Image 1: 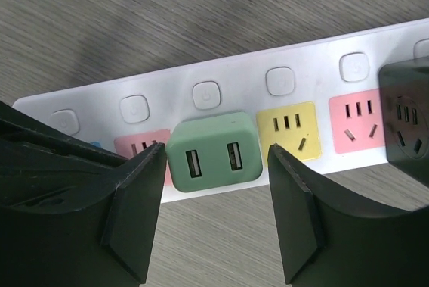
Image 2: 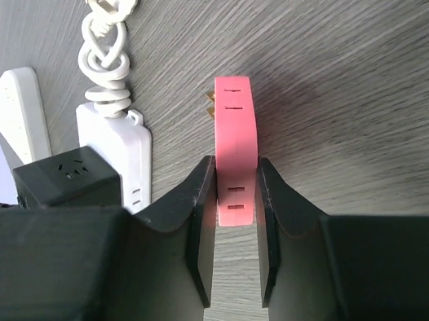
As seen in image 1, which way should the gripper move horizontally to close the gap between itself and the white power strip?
Right.
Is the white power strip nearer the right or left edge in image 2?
Left.
